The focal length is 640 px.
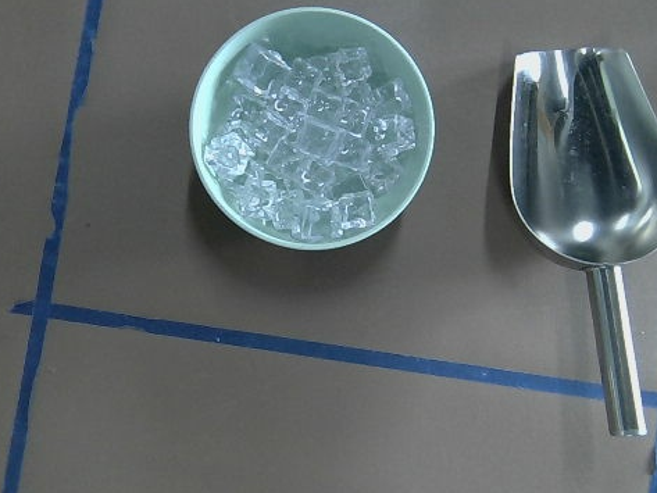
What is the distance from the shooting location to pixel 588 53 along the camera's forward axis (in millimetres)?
413

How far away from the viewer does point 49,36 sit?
41.4 cm

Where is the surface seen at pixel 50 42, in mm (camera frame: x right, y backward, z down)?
(-178, -414, -131)

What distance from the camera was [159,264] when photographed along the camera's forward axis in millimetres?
405

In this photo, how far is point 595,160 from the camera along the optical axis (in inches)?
15.55

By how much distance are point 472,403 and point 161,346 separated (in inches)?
7.86

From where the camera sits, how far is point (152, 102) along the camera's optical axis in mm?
413

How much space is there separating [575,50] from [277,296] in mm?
245

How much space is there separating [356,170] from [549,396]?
0.189 meters

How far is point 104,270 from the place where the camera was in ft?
1.323

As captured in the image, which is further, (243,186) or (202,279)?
(202,279)

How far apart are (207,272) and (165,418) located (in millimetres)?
95

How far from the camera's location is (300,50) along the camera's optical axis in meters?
0.381

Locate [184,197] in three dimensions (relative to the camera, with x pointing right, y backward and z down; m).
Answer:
(-0.092, -0.409, -0.031)

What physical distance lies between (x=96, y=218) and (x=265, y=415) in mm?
165

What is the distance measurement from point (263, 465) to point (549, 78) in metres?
0.301

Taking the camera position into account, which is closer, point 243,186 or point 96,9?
point 243,186

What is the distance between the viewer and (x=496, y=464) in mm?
401

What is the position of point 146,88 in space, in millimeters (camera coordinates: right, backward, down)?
(-117, -413, -101)

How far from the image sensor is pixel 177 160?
0.410 metres

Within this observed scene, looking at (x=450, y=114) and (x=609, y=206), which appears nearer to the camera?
(x=609, y=206)
